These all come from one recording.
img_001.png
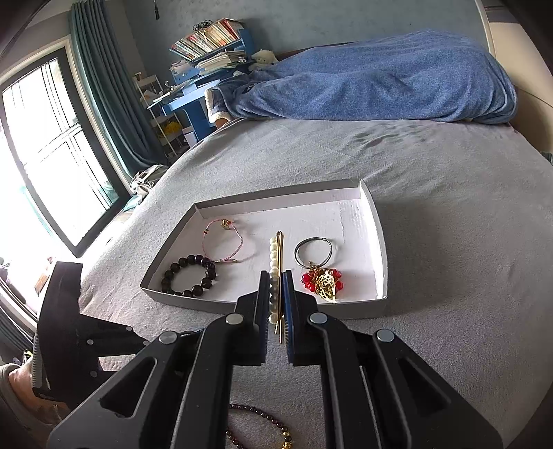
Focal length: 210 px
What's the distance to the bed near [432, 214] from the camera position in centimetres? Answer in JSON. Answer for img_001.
{"value_cm": 23.7}
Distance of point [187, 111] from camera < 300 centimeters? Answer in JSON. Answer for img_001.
{"value": true}
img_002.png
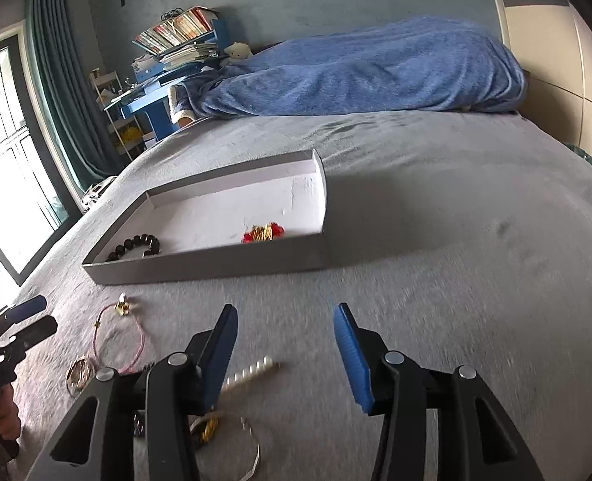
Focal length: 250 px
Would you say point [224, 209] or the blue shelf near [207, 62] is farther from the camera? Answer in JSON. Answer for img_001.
{"value": "blue shelf near [207, 62]"}
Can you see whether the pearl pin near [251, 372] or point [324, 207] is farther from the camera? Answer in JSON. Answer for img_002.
{"value": "point [324, 207]"}
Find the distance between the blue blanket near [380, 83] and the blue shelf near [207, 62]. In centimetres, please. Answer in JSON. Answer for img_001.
{"value_cm": 96.1}
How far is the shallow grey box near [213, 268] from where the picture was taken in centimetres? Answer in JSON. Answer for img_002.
{"value_cm": 20.9}
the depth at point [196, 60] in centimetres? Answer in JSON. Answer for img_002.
{"value_cm": 95.4}
